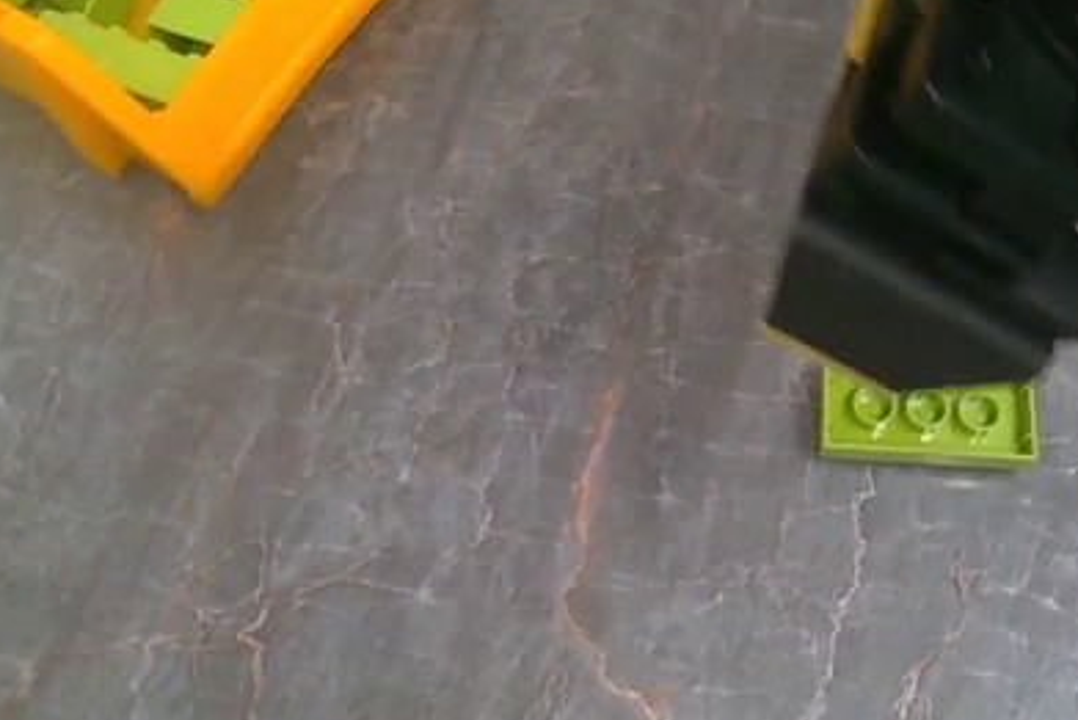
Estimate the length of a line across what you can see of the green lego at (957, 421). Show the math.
Actual span: about 6.4 cm
Endpoints: (823, 413), (1035, 427)
Span in the image = sqrt((1035 - 823)^2 + (427 - 413)^2) = 212 px
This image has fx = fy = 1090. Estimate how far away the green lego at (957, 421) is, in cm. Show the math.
Distance from the camera = focal length * actual span / span in the image = 1090 * 6.4 / 212 = 32.9 cm
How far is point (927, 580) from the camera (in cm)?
32.4
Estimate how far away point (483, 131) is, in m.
0.385
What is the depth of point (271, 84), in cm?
35.3
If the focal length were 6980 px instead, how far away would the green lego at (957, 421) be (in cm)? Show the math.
Distance from the camera = focal length * actual span / span in the image = 6980 * 6.4 / 212 = 210.7 cm
